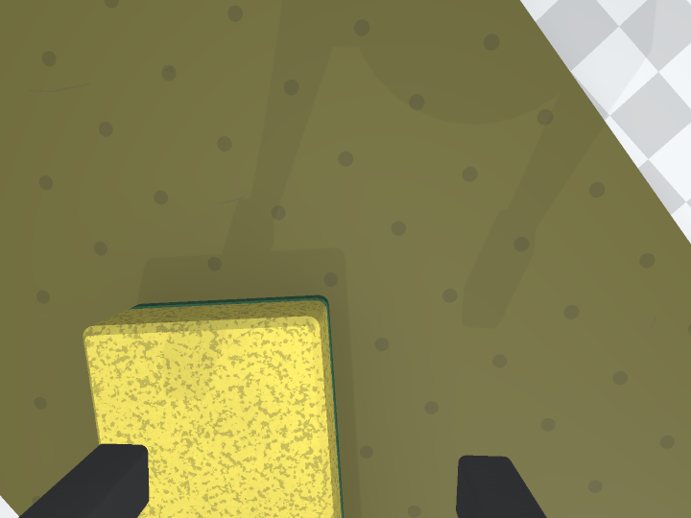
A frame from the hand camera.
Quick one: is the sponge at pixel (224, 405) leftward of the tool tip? Yep
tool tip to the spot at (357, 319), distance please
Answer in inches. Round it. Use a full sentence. From the fingertips, the distance to the spot at (357, 319) comes to 2 in.
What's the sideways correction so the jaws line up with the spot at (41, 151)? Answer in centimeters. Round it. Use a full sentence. The off-center distance of the spot at (41, 151) from the gripper centerline is 9 cm left.
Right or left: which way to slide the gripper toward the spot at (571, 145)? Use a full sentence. Horizontally, the spot at (571, 145) is offset from the gripper to the right.
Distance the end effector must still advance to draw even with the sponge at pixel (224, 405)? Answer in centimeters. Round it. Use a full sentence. Along where the gripper points, the separation between its tips and the sponge at pixel (224, 405) is 2 cm.
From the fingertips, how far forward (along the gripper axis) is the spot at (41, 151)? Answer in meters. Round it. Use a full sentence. Looking down the gripper's axis, the fingertips are behind the spot at (41, 151) by 0.05 m.
